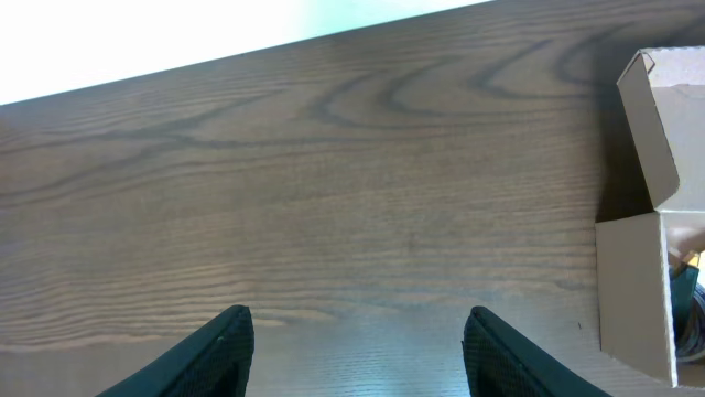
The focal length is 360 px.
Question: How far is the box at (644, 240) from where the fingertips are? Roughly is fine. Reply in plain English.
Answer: The distance from the fingertips to the box at (644, 240) is 0.32 m.

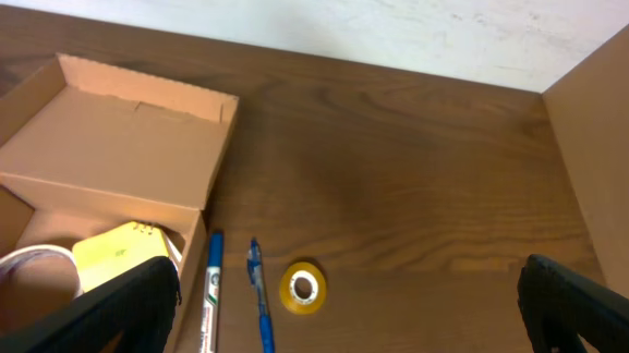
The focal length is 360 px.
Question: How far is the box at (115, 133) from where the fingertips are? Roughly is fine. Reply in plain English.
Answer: The distance from the fingertips to the box at (115, 133) is 0.38 m.

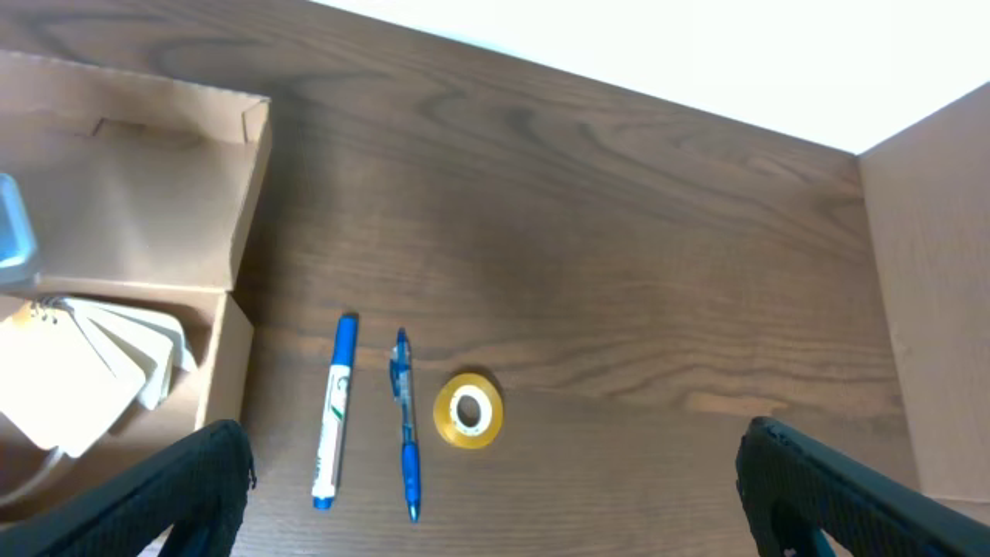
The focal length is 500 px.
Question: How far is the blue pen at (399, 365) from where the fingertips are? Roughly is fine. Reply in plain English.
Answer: The distance from the fingertips to the blue pen at (399, 365) is 0.32 m.

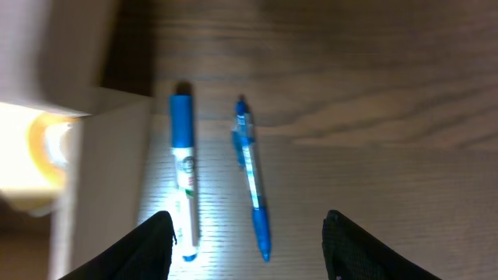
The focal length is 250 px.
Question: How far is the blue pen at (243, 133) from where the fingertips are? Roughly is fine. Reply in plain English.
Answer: The distance from the fingertips to the blue pen at (243, 133) is 0.11 m.

